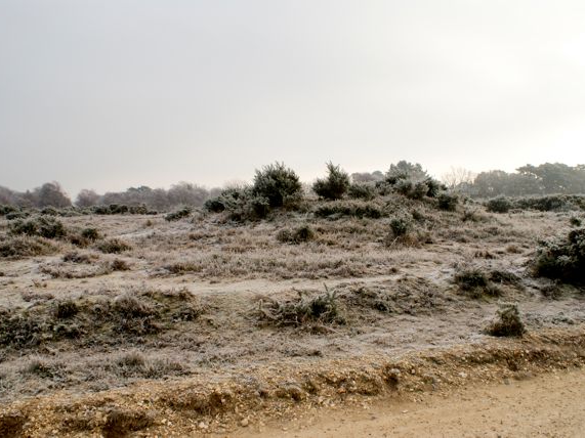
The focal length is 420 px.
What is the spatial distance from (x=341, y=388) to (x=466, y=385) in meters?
1.71

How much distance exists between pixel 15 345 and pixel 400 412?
5.66 m

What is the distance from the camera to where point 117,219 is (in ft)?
80.1

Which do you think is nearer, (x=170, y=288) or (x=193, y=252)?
(x=170, y=288)

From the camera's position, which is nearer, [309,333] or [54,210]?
[309,333]

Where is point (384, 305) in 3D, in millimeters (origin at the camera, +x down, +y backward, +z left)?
(1609, -7813, -1715)

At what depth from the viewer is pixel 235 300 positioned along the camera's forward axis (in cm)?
787

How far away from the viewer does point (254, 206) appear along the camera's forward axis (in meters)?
17.7

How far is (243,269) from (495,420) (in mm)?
6475

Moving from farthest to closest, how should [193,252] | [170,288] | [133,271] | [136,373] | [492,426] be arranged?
[193,252] → [133,271] → [170,288] → [136,373] → [492,426]

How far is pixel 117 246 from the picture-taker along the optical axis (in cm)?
1376

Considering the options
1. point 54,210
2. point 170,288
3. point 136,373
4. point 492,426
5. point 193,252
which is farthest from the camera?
point 54,210

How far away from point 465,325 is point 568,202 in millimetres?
28020

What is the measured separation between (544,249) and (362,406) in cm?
723

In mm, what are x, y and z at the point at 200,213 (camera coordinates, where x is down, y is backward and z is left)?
(-263, -19939, 4324)

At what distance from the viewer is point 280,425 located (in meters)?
4.71

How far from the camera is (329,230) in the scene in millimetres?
14976

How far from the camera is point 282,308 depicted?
24.2ft

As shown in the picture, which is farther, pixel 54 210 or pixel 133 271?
pixel 54 210

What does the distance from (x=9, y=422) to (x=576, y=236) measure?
36.9 ft

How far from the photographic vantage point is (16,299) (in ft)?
25.5

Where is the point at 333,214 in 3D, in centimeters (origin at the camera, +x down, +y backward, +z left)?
(-18, -1698, -166)

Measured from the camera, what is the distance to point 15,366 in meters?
5.72
